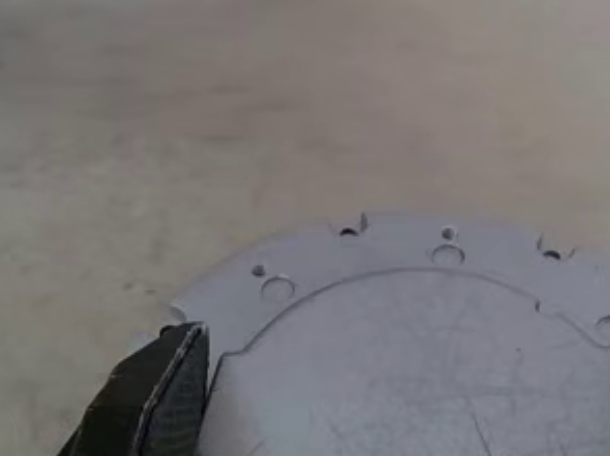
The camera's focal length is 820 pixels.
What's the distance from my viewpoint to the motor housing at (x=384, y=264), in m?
Approximately 0.12 metres

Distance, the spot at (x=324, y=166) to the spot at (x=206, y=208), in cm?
Approximately 3 centimetres

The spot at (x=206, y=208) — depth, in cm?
Approximately 18 centimetres

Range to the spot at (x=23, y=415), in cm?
Approximately 14 centimetres

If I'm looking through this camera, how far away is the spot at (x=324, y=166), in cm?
Approximately 19 centimetres

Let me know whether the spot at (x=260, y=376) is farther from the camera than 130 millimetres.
No

